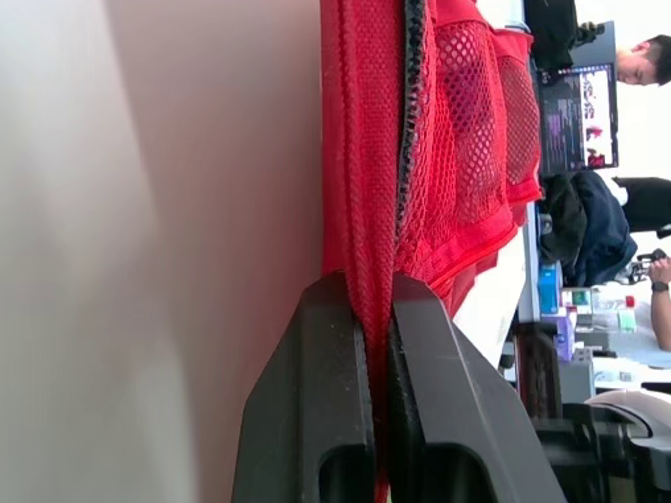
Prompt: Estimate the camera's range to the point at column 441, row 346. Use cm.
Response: about 7 centimetres

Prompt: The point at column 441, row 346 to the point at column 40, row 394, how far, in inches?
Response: about 2 inches

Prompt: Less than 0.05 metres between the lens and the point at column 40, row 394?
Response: no

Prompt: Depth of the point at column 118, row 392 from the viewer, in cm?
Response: about 9 centimetres

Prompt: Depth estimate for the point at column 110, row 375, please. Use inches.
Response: about 3 inches

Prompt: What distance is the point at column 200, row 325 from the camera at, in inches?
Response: about 4 inches

